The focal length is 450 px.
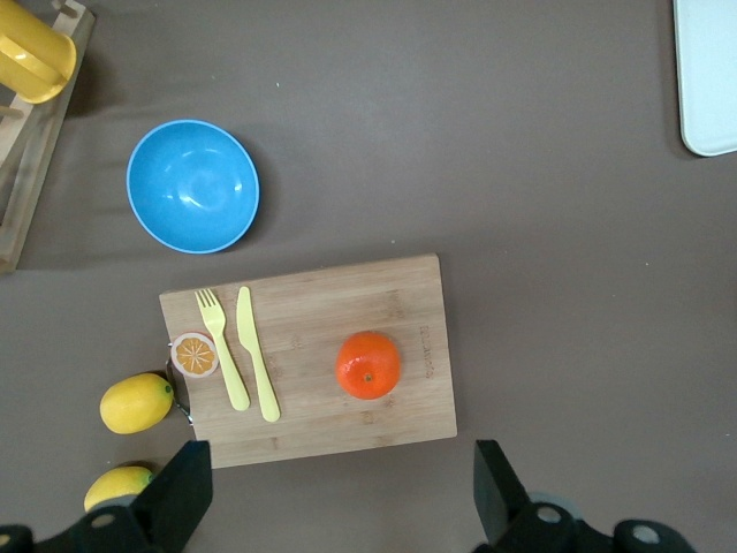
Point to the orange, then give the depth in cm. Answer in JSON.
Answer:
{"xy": [369, 365], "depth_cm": 48.4}

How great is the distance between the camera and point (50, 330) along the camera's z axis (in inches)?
21.15

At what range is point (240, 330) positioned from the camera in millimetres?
527

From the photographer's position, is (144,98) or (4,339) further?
(4,339)

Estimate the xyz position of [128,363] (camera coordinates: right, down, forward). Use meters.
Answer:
(-0.302, 0.101, 0.549)

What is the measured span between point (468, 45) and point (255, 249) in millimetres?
325

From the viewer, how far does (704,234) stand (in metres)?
0.527

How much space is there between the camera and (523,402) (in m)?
0.573

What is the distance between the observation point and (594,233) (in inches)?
20.63

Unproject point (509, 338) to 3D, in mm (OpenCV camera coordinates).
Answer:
(170, 70, 552)

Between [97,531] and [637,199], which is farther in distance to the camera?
[637,199]

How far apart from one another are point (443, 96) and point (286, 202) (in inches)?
8.28

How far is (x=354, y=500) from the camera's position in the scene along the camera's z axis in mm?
602

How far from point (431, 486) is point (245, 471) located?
248mm

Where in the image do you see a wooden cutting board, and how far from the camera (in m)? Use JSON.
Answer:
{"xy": [334, 421], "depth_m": 0.561}

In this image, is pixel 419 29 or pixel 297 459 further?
pixel 297 459

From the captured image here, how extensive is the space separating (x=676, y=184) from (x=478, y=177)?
0.232 metres

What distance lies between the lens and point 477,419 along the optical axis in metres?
0.577

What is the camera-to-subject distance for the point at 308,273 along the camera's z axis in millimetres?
518
